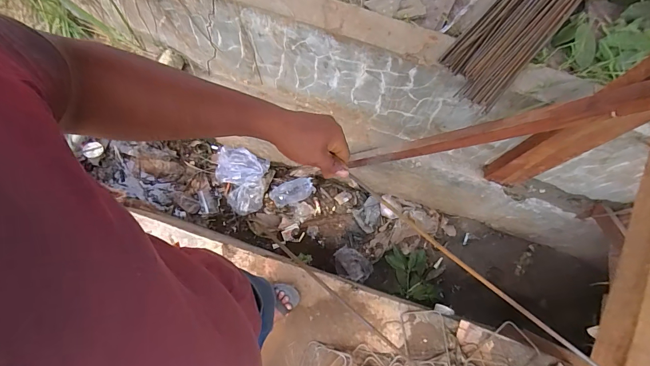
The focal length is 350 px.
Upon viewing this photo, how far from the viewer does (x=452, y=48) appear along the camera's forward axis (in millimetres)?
1005

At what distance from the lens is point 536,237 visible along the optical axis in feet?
5.572

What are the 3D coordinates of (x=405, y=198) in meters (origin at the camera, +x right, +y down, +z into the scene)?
(0.422, 0.079, 1.804)

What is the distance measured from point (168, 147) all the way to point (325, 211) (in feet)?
3.154

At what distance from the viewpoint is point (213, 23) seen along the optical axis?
3.894 ft

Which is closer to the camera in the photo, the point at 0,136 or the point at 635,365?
the point at 0,136

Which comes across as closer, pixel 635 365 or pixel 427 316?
pixel 635 365

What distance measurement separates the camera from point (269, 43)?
3.896 feet

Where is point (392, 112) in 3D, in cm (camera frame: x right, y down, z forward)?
(25.6, -26.7, 131.6)

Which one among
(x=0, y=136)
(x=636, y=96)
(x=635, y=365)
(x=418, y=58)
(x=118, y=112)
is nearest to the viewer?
(x=0, y=136)

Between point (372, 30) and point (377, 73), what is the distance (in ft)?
0.502

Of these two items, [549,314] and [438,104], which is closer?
[438,104]

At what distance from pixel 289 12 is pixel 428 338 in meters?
1.183

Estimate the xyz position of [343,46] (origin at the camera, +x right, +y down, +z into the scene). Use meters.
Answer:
(0.056, -0.422, 1.069)

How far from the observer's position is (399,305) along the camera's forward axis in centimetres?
126.9

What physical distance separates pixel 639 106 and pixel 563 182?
2.134 feet

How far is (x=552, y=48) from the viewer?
3.396 feet

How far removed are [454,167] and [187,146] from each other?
143.1 centimetres

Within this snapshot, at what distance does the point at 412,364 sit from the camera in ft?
3.889

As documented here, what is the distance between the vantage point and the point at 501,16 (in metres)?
1.025

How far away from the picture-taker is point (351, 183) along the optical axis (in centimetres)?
189.8

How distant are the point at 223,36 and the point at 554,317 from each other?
191.3 cm

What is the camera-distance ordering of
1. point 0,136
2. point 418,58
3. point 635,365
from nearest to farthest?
1. point 0,136
2. point 635,365
3. point 418,58
